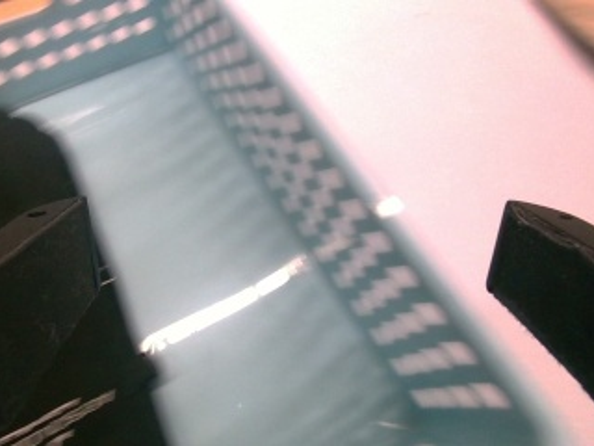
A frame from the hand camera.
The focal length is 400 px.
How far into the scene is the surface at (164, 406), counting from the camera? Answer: Roughly 17.4 cm.
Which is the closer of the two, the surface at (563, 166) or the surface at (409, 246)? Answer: The surface at (409, 246) sits closer.
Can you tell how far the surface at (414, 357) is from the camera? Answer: Approximately 16.2 cm.
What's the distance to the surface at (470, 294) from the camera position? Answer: Roughly 22.0 cm.
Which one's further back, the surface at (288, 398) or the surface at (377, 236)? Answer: The surface at (288, 398) is deeper.
